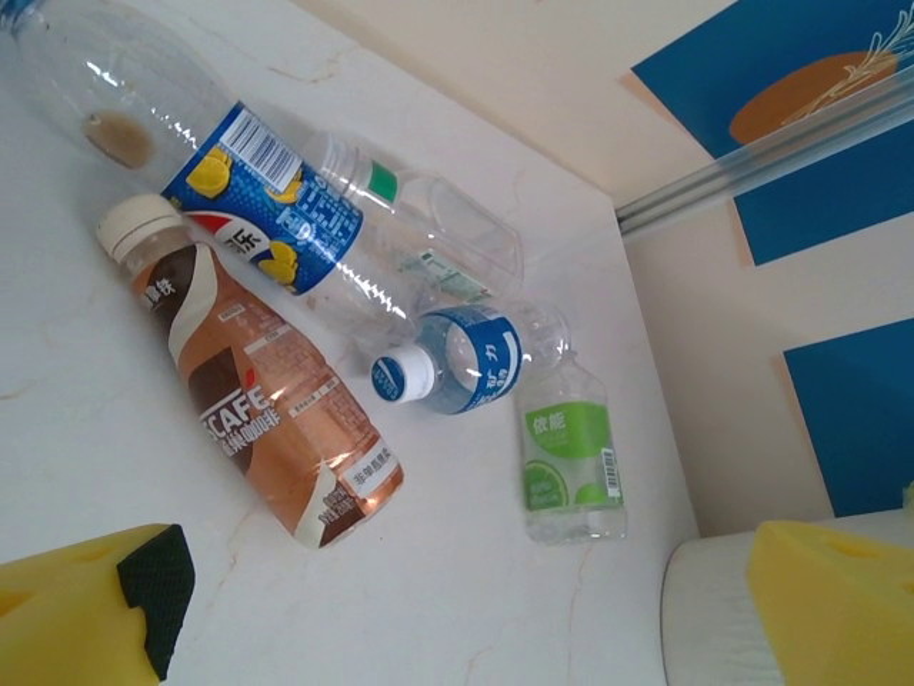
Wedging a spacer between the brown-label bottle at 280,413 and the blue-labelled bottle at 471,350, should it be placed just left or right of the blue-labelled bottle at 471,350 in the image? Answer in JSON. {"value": "left"}
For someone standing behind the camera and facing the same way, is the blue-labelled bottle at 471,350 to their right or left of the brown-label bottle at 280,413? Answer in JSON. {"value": "right"}
